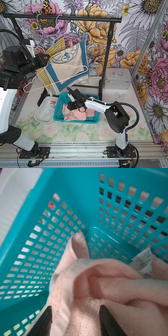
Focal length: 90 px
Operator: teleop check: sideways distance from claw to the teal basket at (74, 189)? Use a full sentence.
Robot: The horizontal offset in the image from the tool tip to the teal basket at (74, 189) is 0.003 m left.
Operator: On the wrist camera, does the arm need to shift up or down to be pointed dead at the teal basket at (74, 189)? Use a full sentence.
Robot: Going by the hand-eye camera, the hand must shift toward the teal basket at (74, 189) up.
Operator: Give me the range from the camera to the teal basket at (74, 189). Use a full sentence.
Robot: The teal basket at (74, 189) is at a depth of 0.113 m.
